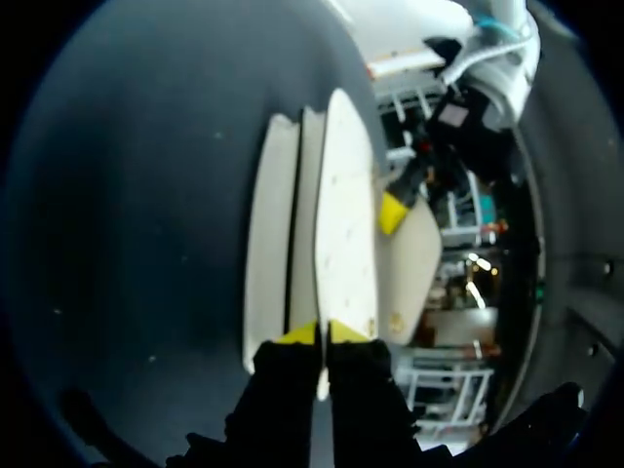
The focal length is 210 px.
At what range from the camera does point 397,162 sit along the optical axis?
8.751 ft

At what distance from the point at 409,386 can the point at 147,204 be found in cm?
392.6

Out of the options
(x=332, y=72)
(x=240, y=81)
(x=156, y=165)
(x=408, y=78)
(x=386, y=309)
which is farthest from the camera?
(x=408, y=78)

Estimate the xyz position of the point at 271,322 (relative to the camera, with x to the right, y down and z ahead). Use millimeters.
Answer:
(-33, 53, 127)

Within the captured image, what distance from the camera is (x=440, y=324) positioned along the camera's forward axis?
10.312 ft

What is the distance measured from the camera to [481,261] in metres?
2.87

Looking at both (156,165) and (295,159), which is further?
(295,159)

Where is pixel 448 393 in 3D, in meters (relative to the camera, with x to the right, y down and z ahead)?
(2.197, 2.605, 2.343)

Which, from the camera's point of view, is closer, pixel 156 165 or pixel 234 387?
pixel 156 165

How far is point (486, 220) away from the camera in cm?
186.1

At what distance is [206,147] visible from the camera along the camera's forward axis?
0.324 ft

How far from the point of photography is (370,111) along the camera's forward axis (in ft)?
1.40

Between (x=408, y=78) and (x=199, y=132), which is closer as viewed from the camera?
(x=199, y=132)

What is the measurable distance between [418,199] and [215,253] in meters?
0.20

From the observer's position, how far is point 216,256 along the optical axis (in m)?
0.10

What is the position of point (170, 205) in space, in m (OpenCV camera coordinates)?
(-0.074, -0.018, 0.081)

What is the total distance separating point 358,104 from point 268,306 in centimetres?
41.0

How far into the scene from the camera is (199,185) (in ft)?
0.32

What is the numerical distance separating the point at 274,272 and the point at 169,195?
0.264ft

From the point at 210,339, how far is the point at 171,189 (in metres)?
0.08

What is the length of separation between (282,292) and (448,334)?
4.06 meters

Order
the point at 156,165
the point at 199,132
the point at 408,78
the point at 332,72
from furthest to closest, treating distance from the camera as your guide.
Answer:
1. the point at 408,78
2. the point at 332,72
3. the point at 199,132
4. the point at 156,165

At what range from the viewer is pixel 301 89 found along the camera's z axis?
0.19 m
